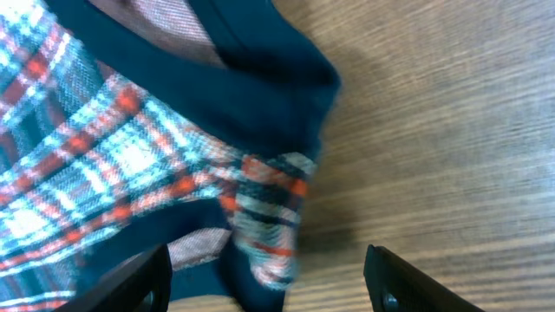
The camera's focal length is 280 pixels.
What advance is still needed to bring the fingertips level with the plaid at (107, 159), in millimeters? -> about 40 mm
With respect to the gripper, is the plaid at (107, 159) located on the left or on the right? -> left
